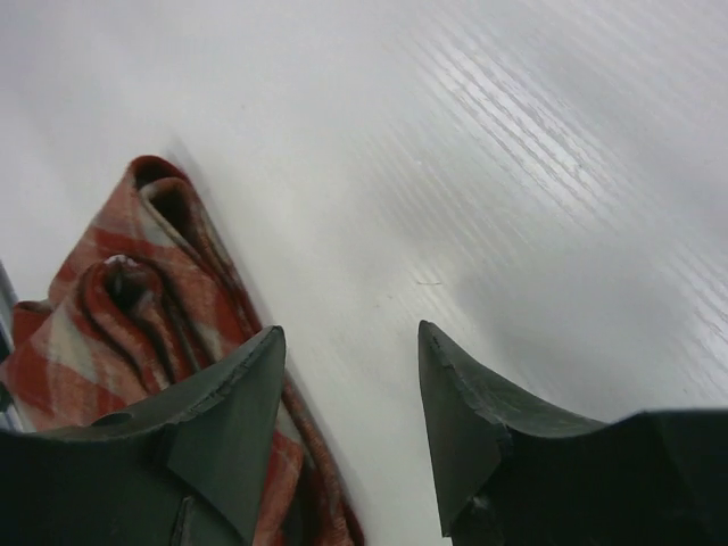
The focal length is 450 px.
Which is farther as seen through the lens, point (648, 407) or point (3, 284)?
point (3, 284)

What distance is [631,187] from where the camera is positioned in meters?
0.163

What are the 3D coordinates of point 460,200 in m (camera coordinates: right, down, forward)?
(0.041, -0.033, 0.197)

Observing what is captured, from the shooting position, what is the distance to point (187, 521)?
69 millimetres

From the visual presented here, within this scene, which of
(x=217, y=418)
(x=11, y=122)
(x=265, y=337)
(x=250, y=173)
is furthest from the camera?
(x=11, y=122)

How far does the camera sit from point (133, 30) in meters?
0.309

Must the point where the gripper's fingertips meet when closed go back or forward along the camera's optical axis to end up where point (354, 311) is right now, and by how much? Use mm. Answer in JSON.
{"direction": "forward", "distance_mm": 80}

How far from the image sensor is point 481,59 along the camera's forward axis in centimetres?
18.8

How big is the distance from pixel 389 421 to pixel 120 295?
17.6 cm

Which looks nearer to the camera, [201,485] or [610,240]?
[201,485]

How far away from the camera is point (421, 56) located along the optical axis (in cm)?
20.2

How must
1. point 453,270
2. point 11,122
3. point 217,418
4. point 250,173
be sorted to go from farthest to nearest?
point 11,122 > point 250,173 > point 453,270 > point 217,418

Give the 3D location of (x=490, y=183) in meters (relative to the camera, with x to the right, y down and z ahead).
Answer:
(0.053, -0.039, 0.189)

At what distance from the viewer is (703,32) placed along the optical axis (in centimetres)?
14.9

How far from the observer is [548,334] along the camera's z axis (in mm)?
181

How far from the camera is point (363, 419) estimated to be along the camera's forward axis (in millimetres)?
231

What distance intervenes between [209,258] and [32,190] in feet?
0.833

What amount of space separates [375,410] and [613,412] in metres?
0.107

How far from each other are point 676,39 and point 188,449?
19.2 centimetres

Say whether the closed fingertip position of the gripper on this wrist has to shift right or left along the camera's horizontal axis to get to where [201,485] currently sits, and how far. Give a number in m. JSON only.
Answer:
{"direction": "left", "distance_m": 0.022}

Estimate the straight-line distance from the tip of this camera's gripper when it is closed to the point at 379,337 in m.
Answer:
0.075

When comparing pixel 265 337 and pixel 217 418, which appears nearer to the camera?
pixel 217 418

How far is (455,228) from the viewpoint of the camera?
0.199 metres

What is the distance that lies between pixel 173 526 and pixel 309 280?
0.587 ft

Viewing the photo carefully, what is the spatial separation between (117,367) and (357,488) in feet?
0.509

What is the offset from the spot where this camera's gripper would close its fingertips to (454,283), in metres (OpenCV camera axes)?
(0.044, -0.016, 0.052)

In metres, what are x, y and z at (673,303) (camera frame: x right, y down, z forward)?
(0.110, 0.010, 0.159)
